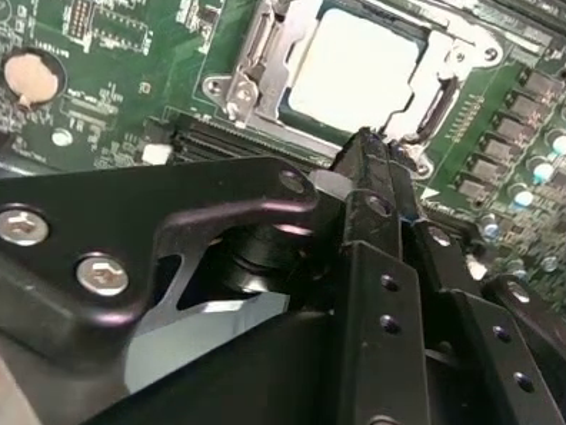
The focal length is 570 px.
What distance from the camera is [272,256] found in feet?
0.358

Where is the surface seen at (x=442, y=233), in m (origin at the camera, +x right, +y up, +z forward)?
(0.036, -0.005, 0.124)

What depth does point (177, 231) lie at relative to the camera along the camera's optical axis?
0.290ft

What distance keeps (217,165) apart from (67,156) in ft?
0.548

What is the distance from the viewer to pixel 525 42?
0.684 feet

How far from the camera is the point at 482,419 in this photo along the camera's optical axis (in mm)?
78

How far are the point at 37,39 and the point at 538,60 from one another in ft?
0.634

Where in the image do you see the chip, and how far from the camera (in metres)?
(353, 69), 0.211 metres

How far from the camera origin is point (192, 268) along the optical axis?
3.86 inches

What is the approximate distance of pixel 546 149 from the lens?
23.1cm

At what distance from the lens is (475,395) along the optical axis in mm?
82

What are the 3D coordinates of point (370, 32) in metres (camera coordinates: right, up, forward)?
(0.032, 0.066, 0.203)

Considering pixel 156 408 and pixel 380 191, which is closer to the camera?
pixel 156 408

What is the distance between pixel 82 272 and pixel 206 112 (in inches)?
6.73

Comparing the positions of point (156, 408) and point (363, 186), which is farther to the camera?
point (363, 186)

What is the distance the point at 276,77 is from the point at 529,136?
10.8 centimetres

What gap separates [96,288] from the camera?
0.070 metres

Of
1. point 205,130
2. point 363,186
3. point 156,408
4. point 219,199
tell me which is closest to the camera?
point 156,408
